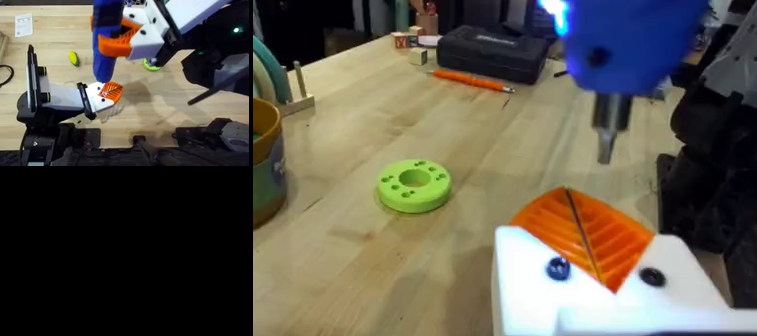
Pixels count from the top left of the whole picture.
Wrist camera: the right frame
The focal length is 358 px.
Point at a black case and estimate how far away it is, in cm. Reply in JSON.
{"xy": [493, 54], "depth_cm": 75.9}
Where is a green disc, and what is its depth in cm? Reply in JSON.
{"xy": [416, 185], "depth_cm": 44.7}
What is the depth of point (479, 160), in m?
0.516
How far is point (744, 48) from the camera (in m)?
0.342
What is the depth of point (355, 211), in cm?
40.5
